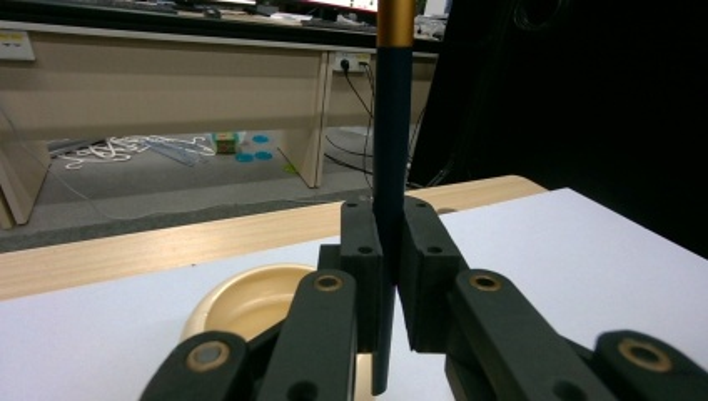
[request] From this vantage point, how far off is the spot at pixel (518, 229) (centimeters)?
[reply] Roughly 48.2 centimeters.
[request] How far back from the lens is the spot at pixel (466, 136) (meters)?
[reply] The spot at pixel (466, 136) sits about 1.431 meters away.
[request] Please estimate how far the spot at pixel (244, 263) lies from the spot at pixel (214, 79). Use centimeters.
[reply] roughly 125.1 centimeters
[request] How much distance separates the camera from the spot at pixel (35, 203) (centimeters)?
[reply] Roughly 147.0 centimeters.
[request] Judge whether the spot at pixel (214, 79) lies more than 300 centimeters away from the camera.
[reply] No
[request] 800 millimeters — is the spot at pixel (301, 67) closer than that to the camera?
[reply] No
